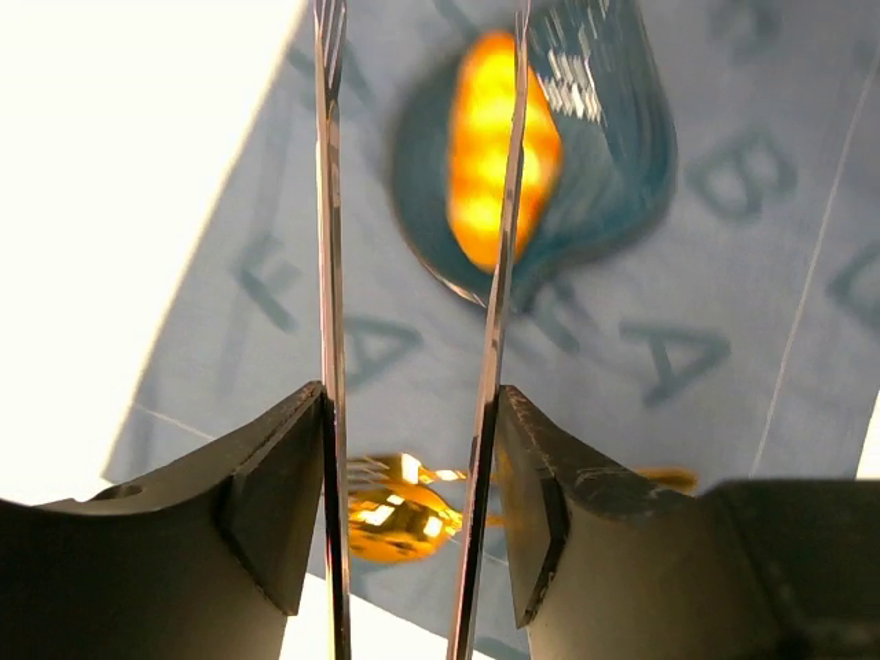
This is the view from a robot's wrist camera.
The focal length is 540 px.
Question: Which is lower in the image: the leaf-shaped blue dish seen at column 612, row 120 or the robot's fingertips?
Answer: the robot's fingertips

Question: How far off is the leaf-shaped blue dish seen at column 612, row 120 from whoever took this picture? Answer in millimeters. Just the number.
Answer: 324

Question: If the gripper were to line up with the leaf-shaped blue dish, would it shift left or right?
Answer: right

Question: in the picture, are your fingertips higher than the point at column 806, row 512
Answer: yes

